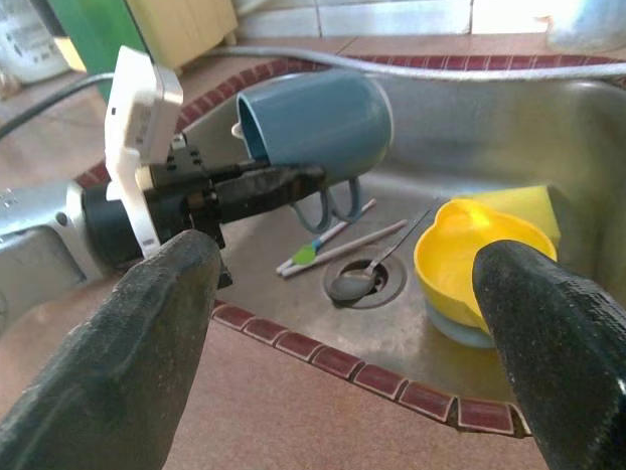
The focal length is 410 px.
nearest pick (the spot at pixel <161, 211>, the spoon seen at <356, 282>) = spot at pixel <161, 211>
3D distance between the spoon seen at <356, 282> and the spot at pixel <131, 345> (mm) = 369
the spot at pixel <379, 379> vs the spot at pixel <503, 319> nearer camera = spot at pixel <503, 319>
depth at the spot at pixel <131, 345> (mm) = 61
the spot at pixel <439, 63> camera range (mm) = 396
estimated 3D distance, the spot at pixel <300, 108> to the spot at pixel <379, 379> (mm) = 172
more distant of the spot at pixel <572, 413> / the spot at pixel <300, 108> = spot at pixel <300, 108>
